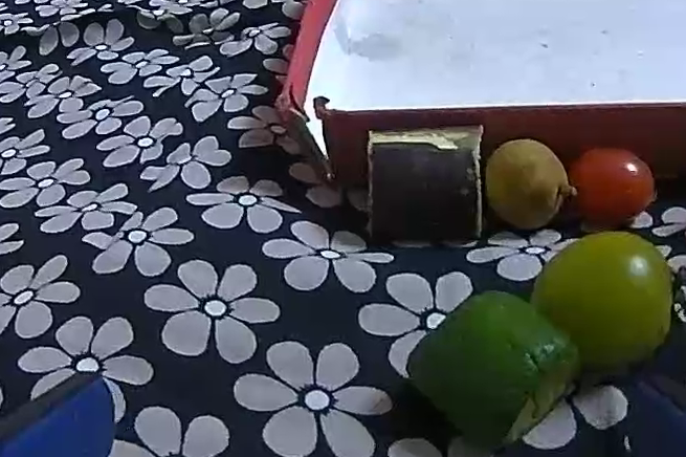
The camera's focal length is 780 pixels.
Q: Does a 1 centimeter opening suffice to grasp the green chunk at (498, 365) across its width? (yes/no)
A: No
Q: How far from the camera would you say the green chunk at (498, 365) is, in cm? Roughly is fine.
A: 16 centimeters
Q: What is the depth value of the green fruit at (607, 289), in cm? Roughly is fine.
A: 17 centimeters
